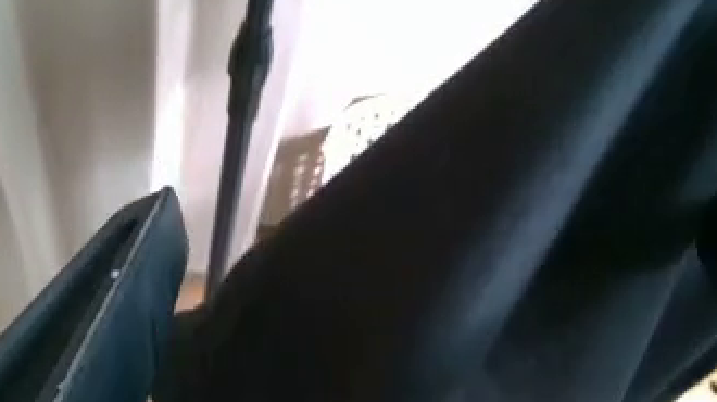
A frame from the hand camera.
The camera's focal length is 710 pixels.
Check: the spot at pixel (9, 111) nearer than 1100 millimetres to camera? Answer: Yes
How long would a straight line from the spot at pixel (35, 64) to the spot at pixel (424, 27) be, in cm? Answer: 54.7 centimetres
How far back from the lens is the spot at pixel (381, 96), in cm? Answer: 113.6 centimetres
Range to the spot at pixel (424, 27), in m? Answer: 1.055 metres
